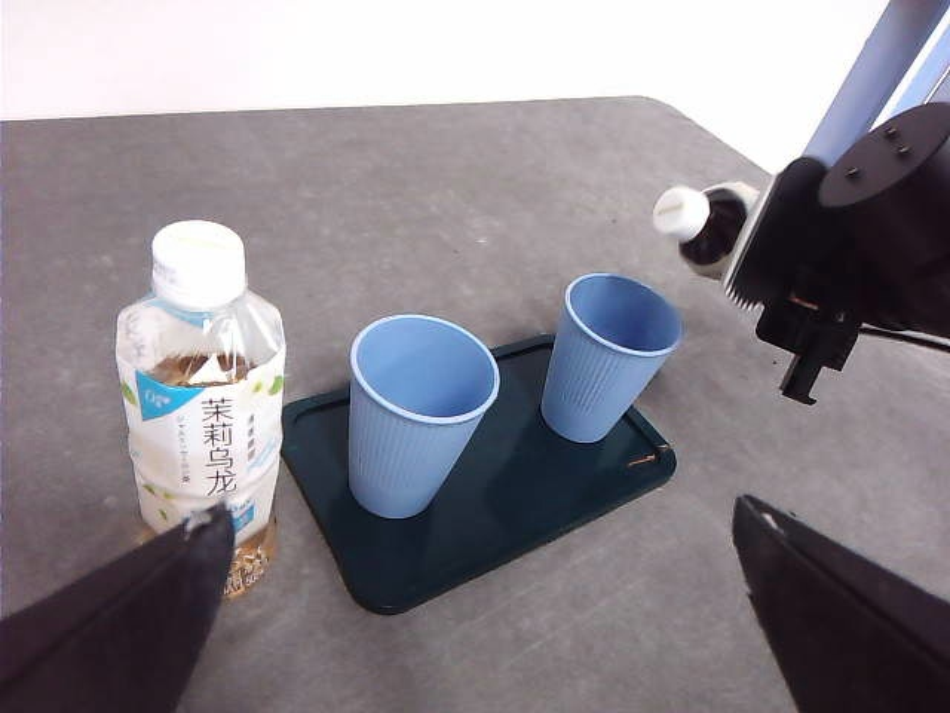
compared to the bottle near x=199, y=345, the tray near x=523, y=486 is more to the right in this shot.
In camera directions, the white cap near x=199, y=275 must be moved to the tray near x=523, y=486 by 126 millimeters to the right, 119 millimeters down and 231 millimeters forward.
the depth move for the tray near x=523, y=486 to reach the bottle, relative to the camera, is closer
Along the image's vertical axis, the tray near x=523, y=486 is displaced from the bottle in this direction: down.
